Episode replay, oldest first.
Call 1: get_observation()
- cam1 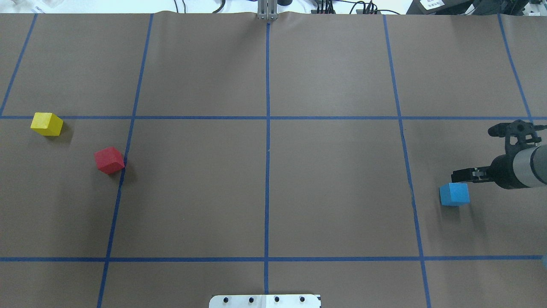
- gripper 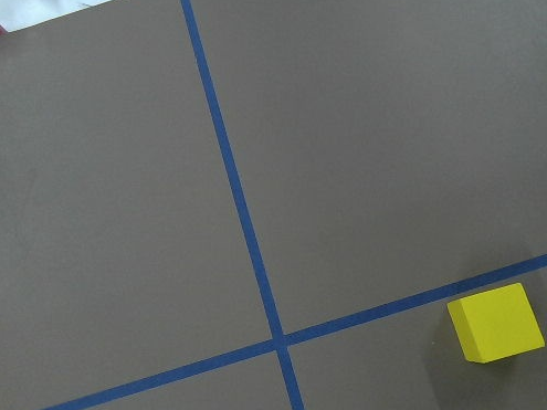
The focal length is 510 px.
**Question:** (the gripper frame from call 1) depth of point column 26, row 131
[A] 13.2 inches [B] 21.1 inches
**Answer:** [B] 21.1 inches

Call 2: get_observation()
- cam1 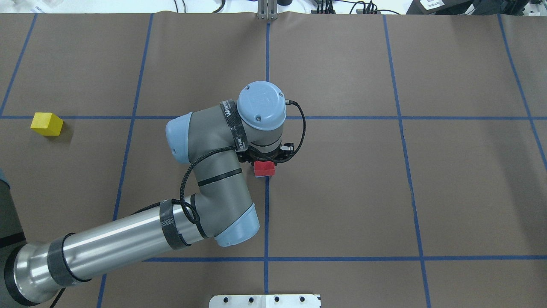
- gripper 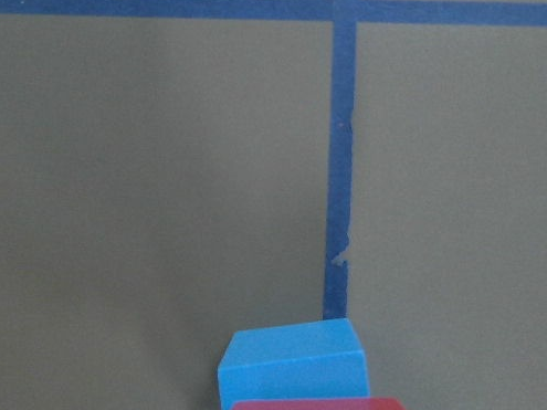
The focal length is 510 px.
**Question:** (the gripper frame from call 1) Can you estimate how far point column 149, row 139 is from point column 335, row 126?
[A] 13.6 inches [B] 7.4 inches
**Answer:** [B] 7.4 inches

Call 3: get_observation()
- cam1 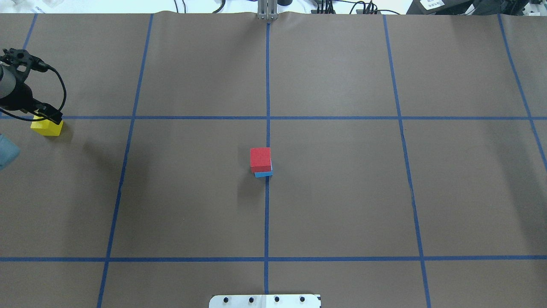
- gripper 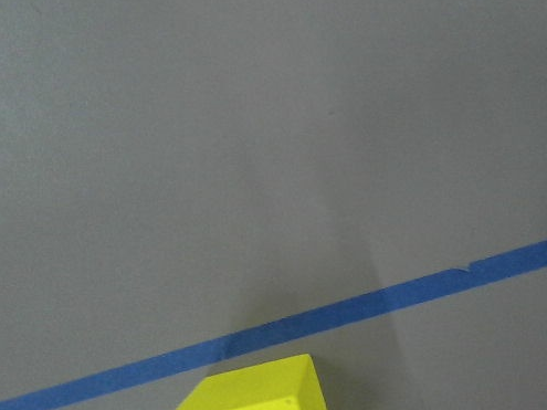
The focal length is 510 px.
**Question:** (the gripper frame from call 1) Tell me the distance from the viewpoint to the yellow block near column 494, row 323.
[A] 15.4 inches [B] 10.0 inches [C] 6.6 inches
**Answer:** [A] 15.4 inches

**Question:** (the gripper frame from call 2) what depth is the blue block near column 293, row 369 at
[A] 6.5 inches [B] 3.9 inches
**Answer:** [A] 6.5 inches

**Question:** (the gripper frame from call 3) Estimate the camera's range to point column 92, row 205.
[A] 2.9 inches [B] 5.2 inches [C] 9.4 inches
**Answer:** [C] 9.4 inches

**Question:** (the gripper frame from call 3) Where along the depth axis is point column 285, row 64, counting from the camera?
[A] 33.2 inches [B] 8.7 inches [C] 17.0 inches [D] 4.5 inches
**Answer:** [B] 8.7 inches

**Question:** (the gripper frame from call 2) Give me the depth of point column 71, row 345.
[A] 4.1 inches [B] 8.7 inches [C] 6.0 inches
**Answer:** [B] 8.7 inches

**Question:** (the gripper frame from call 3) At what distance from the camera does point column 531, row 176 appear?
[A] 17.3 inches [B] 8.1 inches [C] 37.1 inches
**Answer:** [B] 8.1 inches

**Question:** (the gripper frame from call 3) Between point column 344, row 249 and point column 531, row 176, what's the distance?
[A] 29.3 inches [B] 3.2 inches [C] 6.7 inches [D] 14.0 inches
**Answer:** [B] 3.2 inches

